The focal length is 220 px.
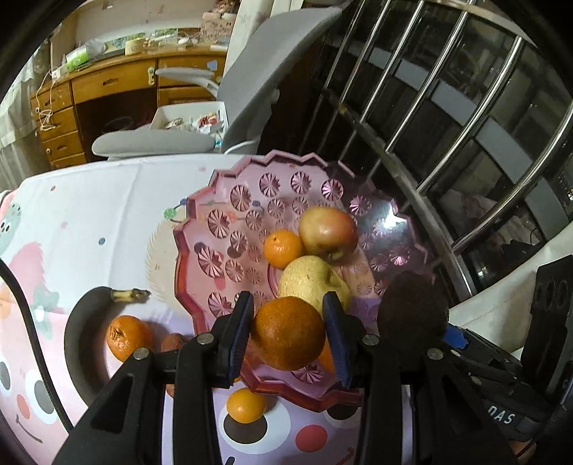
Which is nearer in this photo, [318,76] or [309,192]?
[309,192]

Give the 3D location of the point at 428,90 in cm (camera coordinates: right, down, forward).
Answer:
(25.2, -26.8, 25.5)

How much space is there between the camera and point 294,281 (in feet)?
0.60

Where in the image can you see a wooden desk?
(107, 82)

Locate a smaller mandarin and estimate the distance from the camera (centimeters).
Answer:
[246,405], 14.2 centimeters

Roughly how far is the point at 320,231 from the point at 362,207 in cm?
9.8

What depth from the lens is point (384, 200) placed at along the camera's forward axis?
272 mm

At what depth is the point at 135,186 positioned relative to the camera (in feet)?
0.85

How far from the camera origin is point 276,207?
0.27 meters

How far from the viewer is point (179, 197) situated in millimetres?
270

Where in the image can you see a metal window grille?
[428, 84]

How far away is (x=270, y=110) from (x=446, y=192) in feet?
1.45

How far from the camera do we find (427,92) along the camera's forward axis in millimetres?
259

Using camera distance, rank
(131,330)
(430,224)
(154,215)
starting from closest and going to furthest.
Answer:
(131,330) < (154,215) < (430,224)

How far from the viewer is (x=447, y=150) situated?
0.25 m

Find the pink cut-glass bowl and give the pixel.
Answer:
[229,229]

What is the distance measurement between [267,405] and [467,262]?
1.122 feet

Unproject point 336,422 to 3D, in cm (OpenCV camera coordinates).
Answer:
(5.2, 18.5, 16.6)

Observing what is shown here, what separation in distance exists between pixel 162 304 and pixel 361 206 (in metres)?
0.27

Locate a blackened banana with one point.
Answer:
[84, 315]

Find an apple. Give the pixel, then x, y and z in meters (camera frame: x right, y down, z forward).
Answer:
(328, 229), at (0.043, -0.014, 0.222)

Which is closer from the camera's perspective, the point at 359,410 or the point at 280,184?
the point at 359,410

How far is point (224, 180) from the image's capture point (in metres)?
0.21
